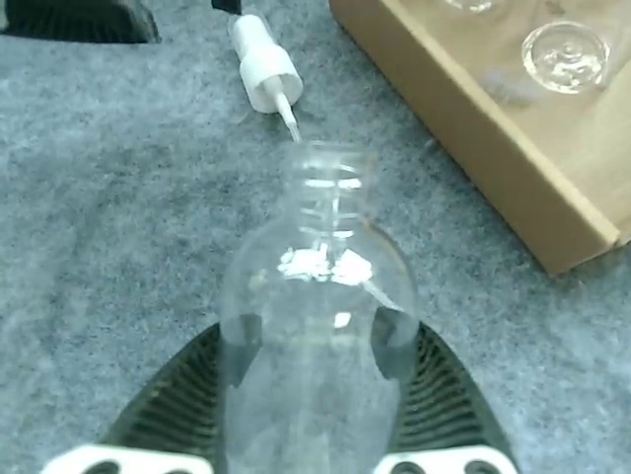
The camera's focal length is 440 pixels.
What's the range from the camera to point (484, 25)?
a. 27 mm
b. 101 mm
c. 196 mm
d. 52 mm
c
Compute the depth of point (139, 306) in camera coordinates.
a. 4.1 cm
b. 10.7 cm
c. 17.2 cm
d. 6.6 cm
c
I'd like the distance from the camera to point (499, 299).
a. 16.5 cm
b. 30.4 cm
a
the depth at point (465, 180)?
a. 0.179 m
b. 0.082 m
a
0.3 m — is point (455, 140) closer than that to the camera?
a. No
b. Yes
b
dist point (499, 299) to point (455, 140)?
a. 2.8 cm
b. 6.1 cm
b
